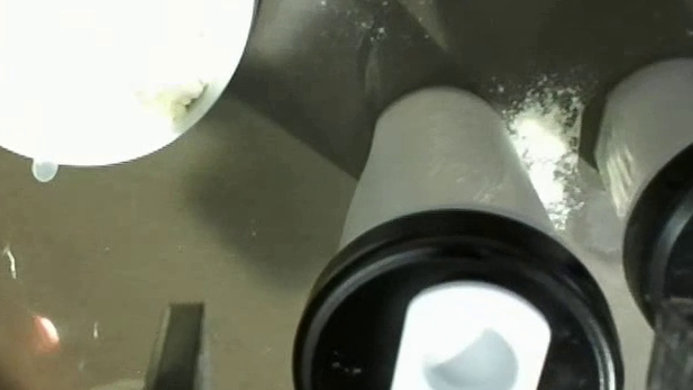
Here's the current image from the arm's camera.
| the surface at 255,273 distance from viewpoint (m) | 0.456 |
| the surface at 147,168 depth (m) | 0.435 |
| the surface at 324,21 depth (m) | 0.400 |
| the surface at 316,369 observed depth (m) | 0.239 |
| the surface at 114,97 z distance from camera (m) | 0.355 |
| lens-to-surface at 308,210 distance (m) | 0.440 |
| measured depth of the surface at 477,44 (m) | 0.401 |
